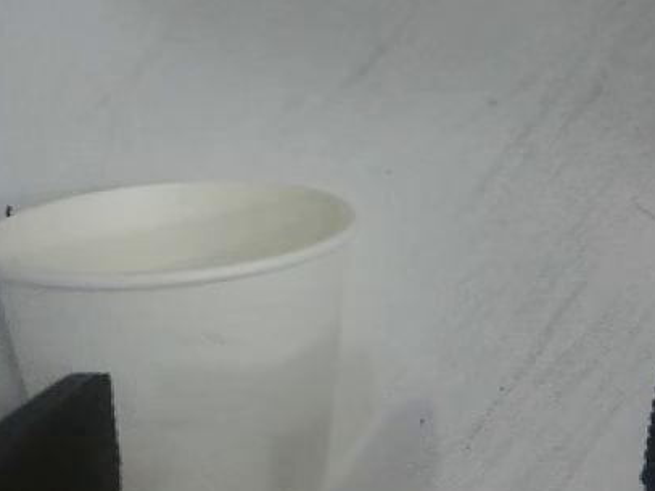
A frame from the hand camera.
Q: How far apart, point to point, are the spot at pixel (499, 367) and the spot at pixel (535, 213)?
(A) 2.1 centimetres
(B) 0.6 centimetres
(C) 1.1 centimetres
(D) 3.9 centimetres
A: (D)
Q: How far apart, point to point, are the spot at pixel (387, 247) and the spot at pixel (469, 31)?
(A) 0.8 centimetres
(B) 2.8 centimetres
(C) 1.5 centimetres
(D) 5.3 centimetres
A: (D)
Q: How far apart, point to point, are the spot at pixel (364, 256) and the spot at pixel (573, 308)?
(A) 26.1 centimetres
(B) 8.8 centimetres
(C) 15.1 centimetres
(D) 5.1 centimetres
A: (D)
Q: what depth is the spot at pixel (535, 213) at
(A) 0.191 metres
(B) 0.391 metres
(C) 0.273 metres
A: (A)
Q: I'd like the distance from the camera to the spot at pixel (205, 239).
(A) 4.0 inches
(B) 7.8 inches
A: (B)
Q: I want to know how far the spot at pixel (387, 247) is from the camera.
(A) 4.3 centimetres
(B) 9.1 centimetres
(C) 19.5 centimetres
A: (C)
